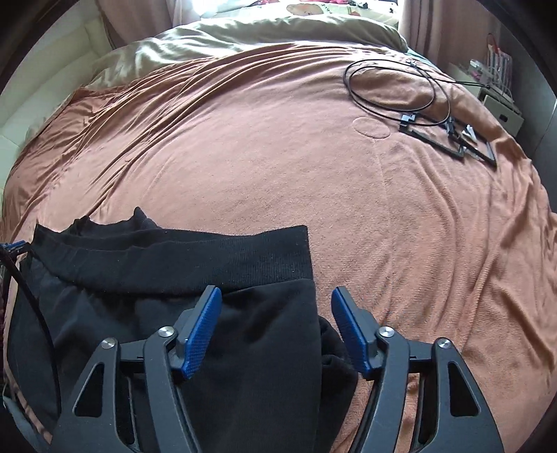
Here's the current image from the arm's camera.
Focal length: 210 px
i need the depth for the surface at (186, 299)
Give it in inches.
6.5 inches

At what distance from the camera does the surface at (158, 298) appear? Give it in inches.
6.4 inches

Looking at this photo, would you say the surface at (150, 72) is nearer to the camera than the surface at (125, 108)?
Nope

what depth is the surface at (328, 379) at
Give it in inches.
4.8 inches

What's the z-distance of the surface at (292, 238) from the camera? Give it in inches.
7.3 inches

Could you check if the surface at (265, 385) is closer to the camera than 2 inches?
Nope

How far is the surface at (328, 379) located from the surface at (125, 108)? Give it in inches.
25.4 inches

